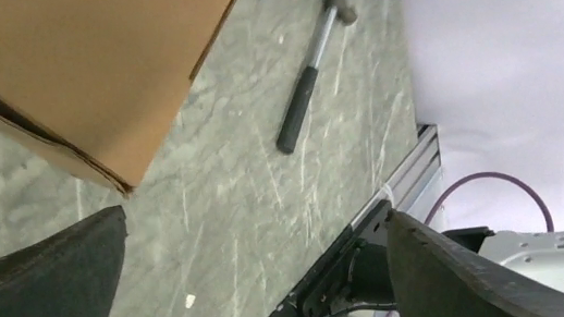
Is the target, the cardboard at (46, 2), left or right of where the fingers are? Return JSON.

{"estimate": "left"}

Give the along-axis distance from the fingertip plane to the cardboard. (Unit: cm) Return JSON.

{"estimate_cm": 7.7}

